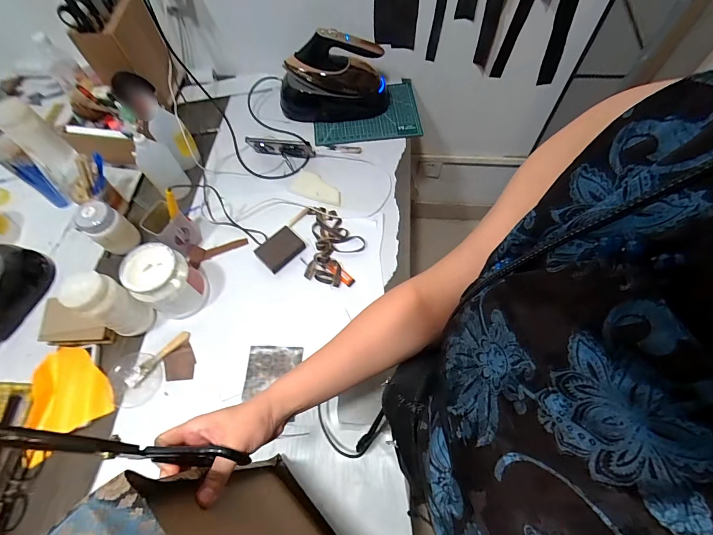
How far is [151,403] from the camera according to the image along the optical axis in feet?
2.222

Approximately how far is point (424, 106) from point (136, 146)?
84.1cm

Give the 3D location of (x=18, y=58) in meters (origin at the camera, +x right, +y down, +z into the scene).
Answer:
(-0.999, -0.618, 1.032)

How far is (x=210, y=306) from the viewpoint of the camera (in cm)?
74.6

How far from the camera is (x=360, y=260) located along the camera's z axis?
0.794 metres

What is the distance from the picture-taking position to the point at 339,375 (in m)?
0.410

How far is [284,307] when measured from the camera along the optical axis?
0.748m

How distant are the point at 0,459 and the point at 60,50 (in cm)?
90.7

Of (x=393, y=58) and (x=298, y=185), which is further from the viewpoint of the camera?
(x=393, y=58)

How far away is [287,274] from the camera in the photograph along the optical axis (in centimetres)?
78.0

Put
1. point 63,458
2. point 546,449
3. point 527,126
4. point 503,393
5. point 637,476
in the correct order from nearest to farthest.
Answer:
point 637,476, point 546,449, point 503,393, point 63,458, point 527,126

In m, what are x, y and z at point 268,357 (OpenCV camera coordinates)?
(-0.179, 0.182, 0.707)

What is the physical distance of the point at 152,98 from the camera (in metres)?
0.784

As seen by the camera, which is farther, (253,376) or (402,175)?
(402,175)

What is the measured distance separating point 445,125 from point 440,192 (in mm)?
373

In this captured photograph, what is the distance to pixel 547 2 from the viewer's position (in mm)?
868

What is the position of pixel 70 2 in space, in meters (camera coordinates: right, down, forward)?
(-0.634, -0.588, 0.775)

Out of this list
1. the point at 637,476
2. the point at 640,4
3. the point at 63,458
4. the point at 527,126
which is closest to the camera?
the point at 637,476

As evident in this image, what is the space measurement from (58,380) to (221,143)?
657 mm

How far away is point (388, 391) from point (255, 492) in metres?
0.299

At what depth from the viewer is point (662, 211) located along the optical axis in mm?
172

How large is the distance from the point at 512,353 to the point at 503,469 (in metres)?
0.072

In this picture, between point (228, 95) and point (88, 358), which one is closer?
point (88, 358)
